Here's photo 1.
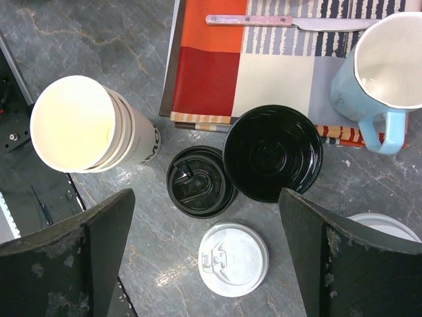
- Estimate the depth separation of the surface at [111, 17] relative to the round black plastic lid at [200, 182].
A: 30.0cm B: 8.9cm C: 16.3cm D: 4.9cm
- B: 8.9cm
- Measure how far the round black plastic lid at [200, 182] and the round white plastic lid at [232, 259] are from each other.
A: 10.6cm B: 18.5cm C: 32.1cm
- A: 10.6cm
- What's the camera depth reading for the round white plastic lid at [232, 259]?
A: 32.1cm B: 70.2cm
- A: 32.1cm
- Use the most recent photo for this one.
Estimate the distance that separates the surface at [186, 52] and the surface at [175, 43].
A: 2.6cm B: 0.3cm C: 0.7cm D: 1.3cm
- A: 2.6cm
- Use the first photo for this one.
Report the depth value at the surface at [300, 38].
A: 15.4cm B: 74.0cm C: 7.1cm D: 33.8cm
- D: 33.8cm
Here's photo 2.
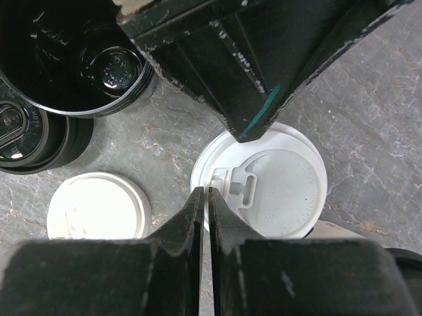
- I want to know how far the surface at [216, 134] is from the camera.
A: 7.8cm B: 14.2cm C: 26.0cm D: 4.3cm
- C: 26.0cm
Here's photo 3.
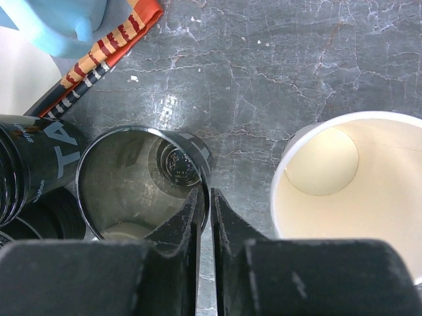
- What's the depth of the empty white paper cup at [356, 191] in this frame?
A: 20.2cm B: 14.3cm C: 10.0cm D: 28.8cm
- A: 20.2cm
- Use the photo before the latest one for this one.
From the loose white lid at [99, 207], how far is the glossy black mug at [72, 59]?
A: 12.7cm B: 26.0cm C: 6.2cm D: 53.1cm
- A: 12.7cm
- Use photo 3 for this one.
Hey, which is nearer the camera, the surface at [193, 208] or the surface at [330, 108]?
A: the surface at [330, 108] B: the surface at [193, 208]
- B: the surface at [193, 208]
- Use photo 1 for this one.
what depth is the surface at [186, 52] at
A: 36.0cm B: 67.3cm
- A: 36.0cm
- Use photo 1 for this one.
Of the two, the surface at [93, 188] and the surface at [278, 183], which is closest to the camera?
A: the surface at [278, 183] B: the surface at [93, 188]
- A: the surface at [278, 183]
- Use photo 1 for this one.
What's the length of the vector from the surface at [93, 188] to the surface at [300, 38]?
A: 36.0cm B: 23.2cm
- A: 36.0cm
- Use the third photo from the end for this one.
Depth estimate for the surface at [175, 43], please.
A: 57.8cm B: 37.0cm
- B: 37.0cm
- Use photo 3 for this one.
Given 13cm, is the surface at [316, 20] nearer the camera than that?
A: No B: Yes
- A: No
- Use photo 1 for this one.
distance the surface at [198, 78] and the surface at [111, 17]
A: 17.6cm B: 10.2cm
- A: 17.6cm
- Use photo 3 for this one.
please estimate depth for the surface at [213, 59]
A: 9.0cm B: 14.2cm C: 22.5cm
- C: 22.5cm
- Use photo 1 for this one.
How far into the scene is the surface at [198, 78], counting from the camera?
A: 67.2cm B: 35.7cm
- B: 35.7cm
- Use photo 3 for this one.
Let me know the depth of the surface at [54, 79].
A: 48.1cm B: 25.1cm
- B: 25.1cm
